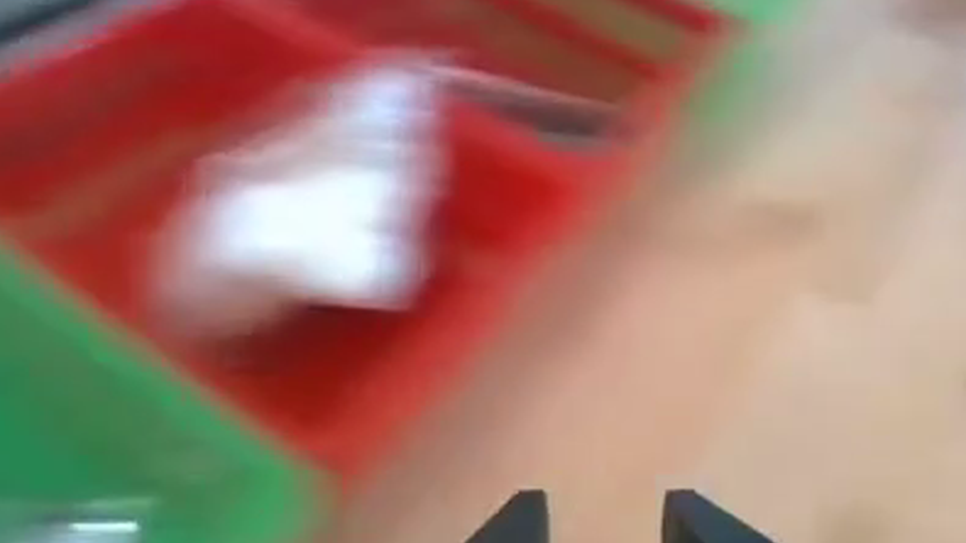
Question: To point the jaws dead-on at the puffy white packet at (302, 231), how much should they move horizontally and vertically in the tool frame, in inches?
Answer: 2.8 to the left; 0.8 up

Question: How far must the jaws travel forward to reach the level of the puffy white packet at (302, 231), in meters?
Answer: 0.105

